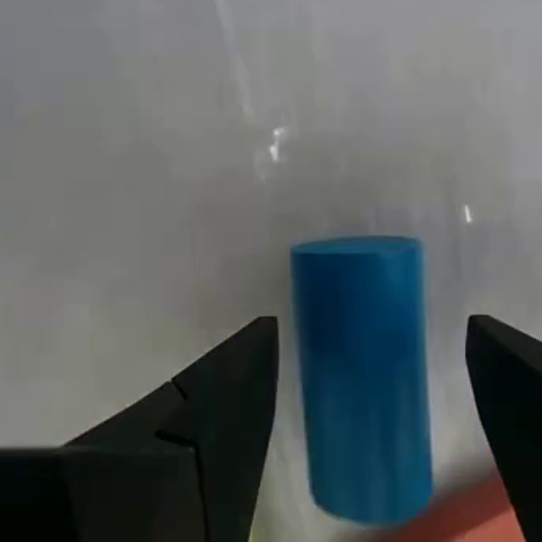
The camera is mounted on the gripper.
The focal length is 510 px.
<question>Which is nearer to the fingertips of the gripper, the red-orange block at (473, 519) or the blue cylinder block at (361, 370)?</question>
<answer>the blue cylinder block</answer>
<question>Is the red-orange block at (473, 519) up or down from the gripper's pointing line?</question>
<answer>down</answer>
